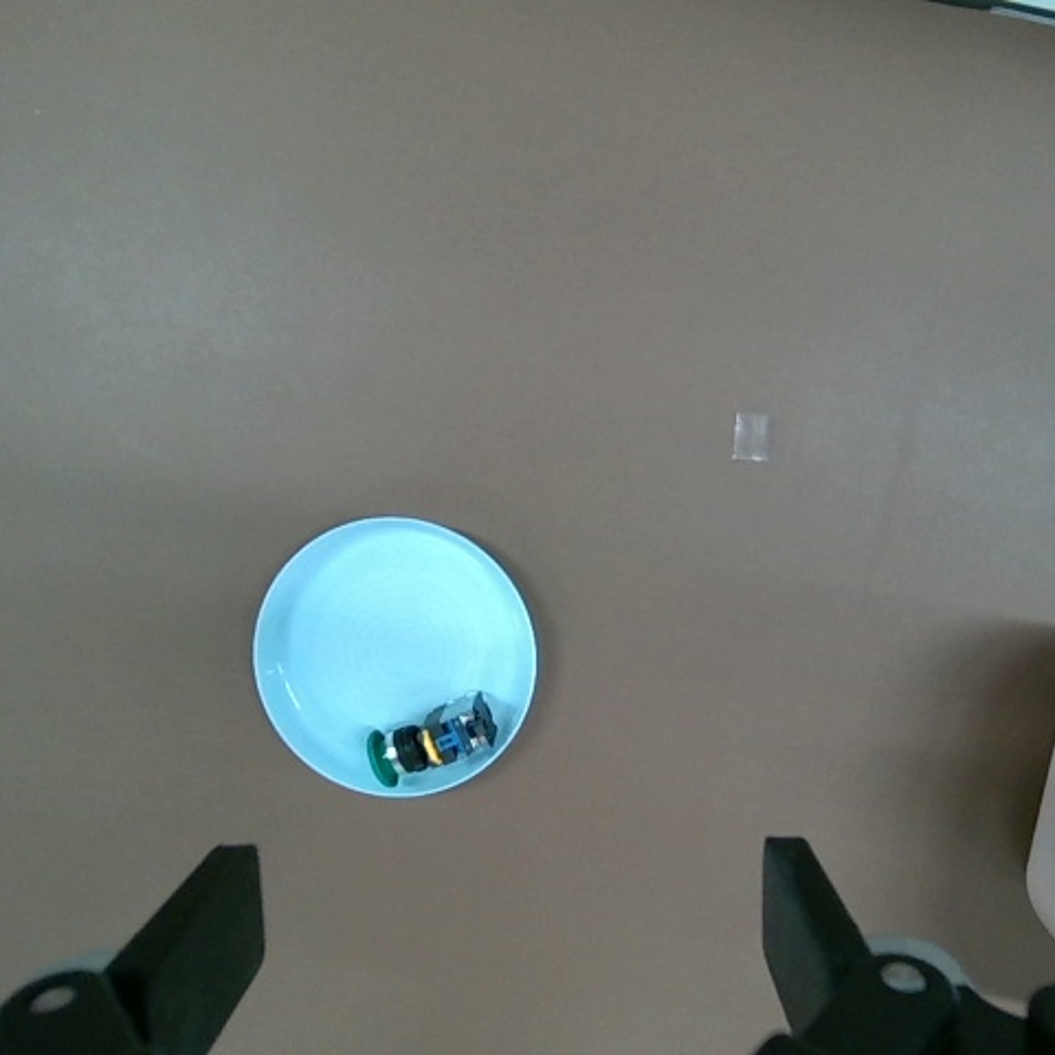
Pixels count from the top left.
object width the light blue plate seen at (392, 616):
7.2 inches
